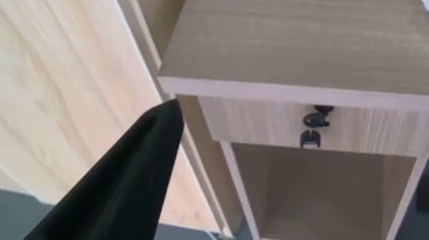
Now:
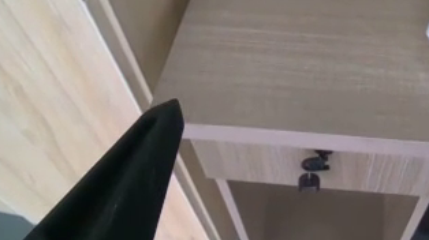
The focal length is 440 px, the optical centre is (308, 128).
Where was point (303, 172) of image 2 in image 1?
[305, 129]
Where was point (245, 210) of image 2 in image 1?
[248, 180]
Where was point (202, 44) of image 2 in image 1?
[209, 9]
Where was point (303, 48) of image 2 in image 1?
[305, 13]
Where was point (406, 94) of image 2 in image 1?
[401, 54]
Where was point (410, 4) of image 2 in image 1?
out of view
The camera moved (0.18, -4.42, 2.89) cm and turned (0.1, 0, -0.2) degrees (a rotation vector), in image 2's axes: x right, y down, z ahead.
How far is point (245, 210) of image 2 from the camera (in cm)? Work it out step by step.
Same point in image 1: (248, 180)
Lens distortion: small
With the camera's turn undone = (248, 180) rotated by (-0.1, 0, 0.2) degrees = (248, 181)
Parallax in y = 181 - 210 = -29 px
Pixels from centre = 181 - 128 = 53 px
Depth = (focal length · move down - pixels from centre · move ahead) / parallax = (440 · (-4.42) - 53 · 2.89) / (-29) = (-1944.8 - 153.17) / (-29) = -2097.97 / (-29) = 72.3 cm
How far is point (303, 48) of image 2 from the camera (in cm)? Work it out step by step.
Same point in image 1: (305, 13)
Lens distortion: small
With the camera's turn undone = (305, 13) rotated by (-0.1, 0, 0.2) degrees = (305, 14)
Parallax in y = 14 - 48 = -34 px
Pixels from centre = 14 - 128 = -114 px
Depth = (focal length · move down - pixels from centre · move ahead) / parallax = (440 · (-4.42) - (-114) · 2.89) / (-34) = (-1944.8 - (-329.46)) / (-34) = -1615.34 / (-34) = 47.5 cm
